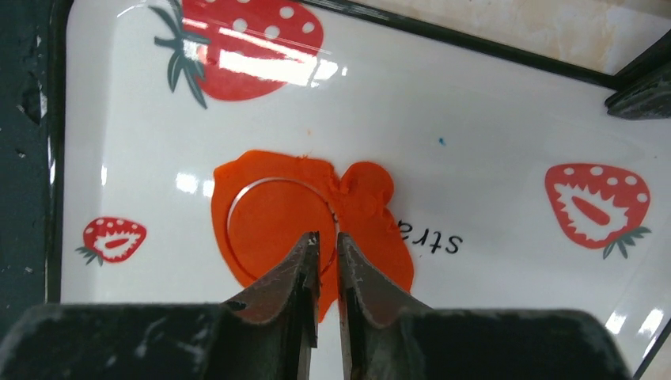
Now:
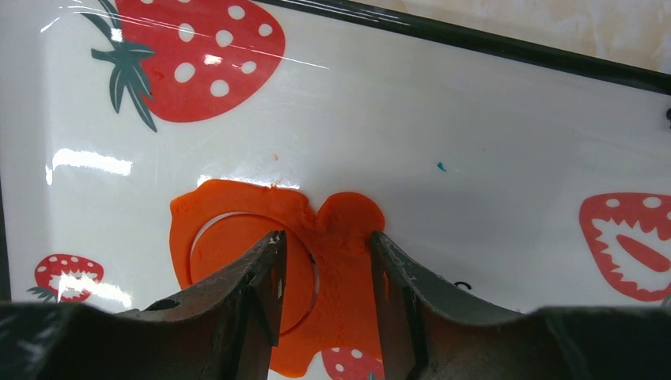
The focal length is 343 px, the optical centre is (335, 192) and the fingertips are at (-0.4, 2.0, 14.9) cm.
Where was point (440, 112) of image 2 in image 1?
[442, 98]
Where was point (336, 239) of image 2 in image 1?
[355, 201]
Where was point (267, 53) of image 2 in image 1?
[307, 46]
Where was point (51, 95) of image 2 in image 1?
[113, 75]
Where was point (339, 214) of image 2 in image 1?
[359, 179]
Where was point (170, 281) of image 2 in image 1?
[209, 241]
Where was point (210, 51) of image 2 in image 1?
[259, 42]
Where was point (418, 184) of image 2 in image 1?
[422, 155]
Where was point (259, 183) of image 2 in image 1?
[293, 153]
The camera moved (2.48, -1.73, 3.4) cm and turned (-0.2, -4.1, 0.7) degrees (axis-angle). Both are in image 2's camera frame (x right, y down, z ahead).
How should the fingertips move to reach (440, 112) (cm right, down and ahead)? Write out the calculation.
Same point in image 1: (442, 98)
Lens distortion: small
Without the rotation = (442, 98) rotated by (0.2, 4.1, -0.7) degrees = (469, 93)
Shift in x = 469 - 440 = 29 px
Pixels from centre = 469 - 335 = 134 px
Depth = (focal length * move right - pixels from centre * move ahead) / shift = (343 * 2.48 - 134 * 3.4) / 29 = (850.64 - 455.6) / 29 = 395.04 / 29 = 13.6 cm
Right of the camera = (x - centre x) * depth / focal length = (440 - 335) * 13.6 / 343 = 4.2 cm
Down from the camera = (y - centre y) * depth / focal length = (112 - 192) * 13.6 / 343 = -3.2 cm
From the fingertips = (right, down, depth) - fingertips = (4.2, -3.2, 13.6) - (-0.4, 2.0, 14.9) = (4.6, -5.2, -1.3) cm
Would the fingertips close on that exact spot? no
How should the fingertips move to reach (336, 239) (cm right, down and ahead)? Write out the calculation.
Same point in image 1: (355, 201)
Lens distortion: small
Without the rotation = (355, 201) rotated by (0.2, 4.1, -0.7) degrees = (380, 199)
Shift in x = 380 - 336 = 44 px
Pixels from centre = 380 - 335 = 45 px
Depth = (focal length * move right - pixels from centre * move ahead) / shift = (343 * 2.48 - 45 * 3.4) / 44 = (850.64 - 153) / 44 = 697.64 / 44 = 15.9 cm
Right of the camera = (x - centre x) * depth / focal length = (336 - 335) * 15.9 / 343 = 0.0 cm
Down from the camera = (y - centre y) * depth / focal length = (239 - 192) * 15.9 / 343 = 2.2 cm
From the fingertips = (right, down, depth) - fingertips = (0.0, 2.2, 15.9) - (-0.4, 2.0, 14.9) = (0.4, 0.2, 1.0) cm
Would the fingertips close on that exact spot? maybe
